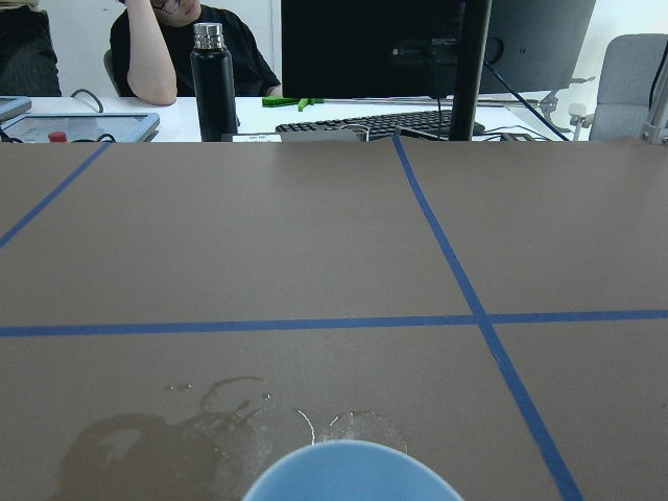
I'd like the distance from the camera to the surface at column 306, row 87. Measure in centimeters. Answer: ~75.5 cm
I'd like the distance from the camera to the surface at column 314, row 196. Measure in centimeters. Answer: ~52.6 cm
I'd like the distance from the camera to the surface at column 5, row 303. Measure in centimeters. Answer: ~35.7 cm
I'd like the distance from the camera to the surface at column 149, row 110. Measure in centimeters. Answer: ~117.8 cm
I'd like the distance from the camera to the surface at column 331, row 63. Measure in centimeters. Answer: ~74.0 cm
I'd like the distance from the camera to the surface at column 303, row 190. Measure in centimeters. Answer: ~53.9 cm
